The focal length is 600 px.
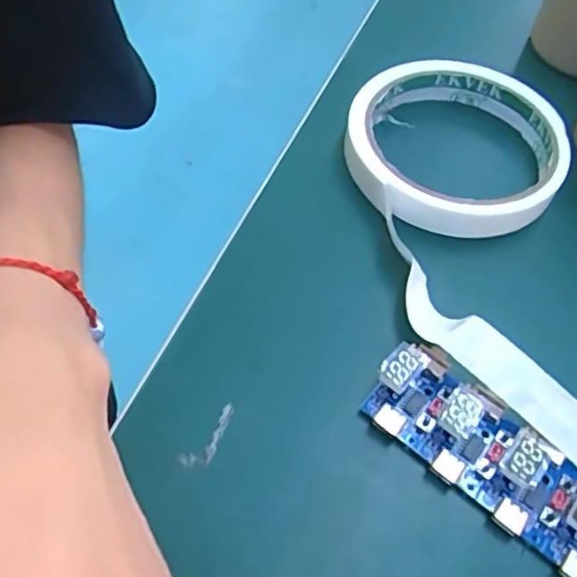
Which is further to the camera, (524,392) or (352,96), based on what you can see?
(352,96)

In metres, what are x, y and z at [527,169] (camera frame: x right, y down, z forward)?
(0.112, -0.056, 0.273)

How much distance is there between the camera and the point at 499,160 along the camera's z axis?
0.910 feet

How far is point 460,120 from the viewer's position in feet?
0.930

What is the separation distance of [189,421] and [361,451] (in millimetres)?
55

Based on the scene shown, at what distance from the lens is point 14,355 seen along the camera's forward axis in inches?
6.27

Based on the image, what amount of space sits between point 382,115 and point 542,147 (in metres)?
0.072

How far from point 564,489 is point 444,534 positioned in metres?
0.038

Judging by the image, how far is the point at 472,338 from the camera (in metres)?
0.187

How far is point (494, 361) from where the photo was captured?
18.2 centimetres

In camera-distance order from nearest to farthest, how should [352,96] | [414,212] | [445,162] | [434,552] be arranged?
1. [434,552]
2. [414,212]
3. [352,96]
4. [445,162]

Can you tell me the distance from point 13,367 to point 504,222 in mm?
176

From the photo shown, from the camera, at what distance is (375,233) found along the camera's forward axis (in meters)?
0.239

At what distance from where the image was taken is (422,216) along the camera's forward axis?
0.756 feet

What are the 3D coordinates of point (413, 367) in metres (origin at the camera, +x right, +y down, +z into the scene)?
(0.040, 0.025, 0.190)

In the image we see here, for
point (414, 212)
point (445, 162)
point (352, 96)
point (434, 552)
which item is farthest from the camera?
point (445, 162)

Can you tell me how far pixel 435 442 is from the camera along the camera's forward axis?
18.7cm

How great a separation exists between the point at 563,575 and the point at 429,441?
50 mm

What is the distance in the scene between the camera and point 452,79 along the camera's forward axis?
26.9 cm

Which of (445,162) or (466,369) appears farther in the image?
(445,162)

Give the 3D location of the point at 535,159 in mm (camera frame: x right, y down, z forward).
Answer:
(114, -59, 269)

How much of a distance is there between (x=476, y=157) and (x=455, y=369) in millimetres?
134

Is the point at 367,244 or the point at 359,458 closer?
the point at 359,458
